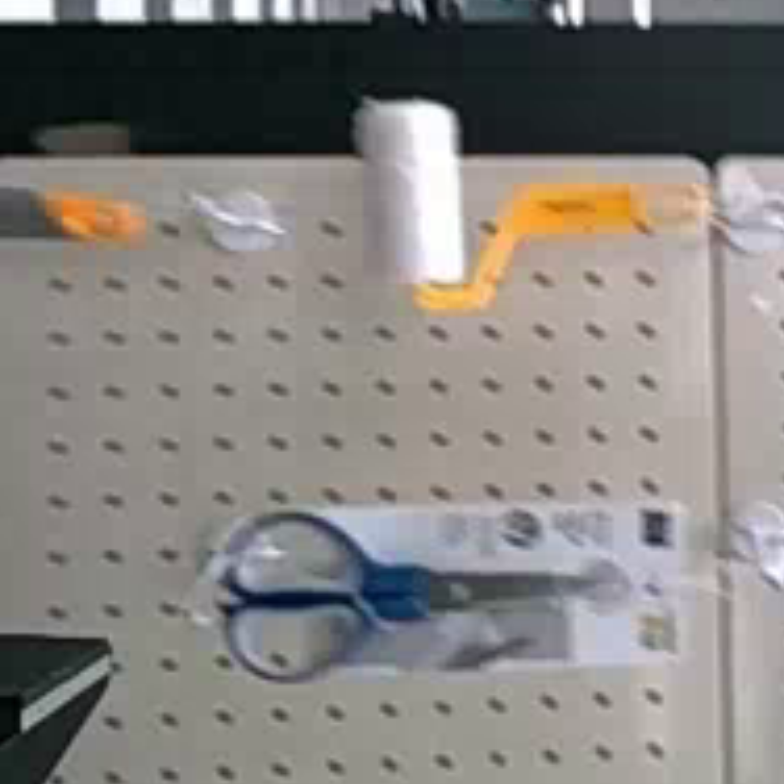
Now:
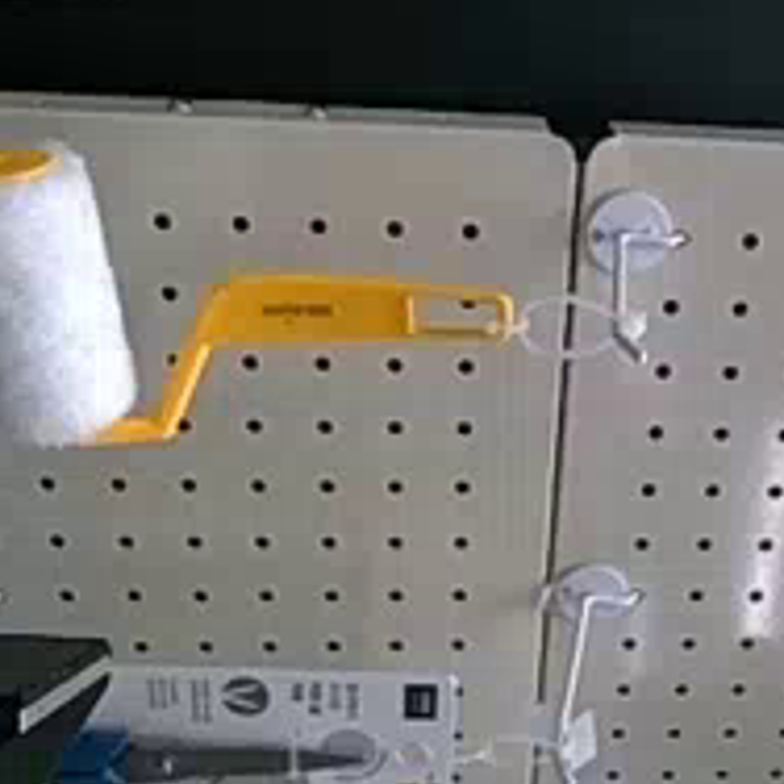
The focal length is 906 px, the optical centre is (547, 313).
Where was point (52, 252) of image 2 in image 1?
[438, 148]
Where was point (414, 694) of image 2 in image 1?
[649, 520]
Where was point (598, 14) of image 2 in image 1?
[708, 103]
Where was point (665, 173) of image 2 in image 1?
[768, 180]
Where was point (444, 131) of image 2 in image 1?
[622, 162]
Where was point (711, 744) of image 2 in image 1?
out of view
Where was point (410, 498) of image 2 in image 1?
[608, 445]
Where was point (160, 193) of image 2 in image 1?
hidden
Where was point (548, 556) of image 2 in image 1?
[718, 500]
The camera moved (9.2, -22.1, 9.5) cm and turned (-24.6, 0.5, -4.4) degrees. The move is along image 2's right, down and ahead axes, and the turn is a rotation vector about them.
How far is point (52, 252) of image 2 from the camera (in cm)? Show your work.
Match in image 1: (438, 148)
Lens distortion: small
Corrected for the turn = (438, 148) rotated by (24.6, -0.5, 4.4) degrees = (440, -331)
Parallax in y = -331 - 252 = -583 px
Pixels from centre = -331 - 313 = -644 px
Depth = (focal length * move down - pixels from centre * move ahead) / parallax = (906 * (-22.1) - (-644) * 9.5) / (-583) = (-20022.6 - (-6118)) / (-583) = -13904.6 / (-583) = 23.9 cm
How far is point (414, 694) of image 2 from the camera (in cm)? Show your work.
Match in image 1: (649, 520)
Lens distortion: small
Corrected for the turn = (649, 520) rotated by (24.6, -0.5, 4.4) degrees = (639, 132)
Parallax in y = 132 - 694 = -562 px
Pixels from centre = 132 - 313 = -181 px
Depth = (focal length * move down - pixels from centre * move ahead) / parallax = (906 * (-22.1) - (-181) * 9.5) / (-562) = (-20022.6 - (-1719.5)) / (-562) = -18303.1 / (-562) = 32.6 cm
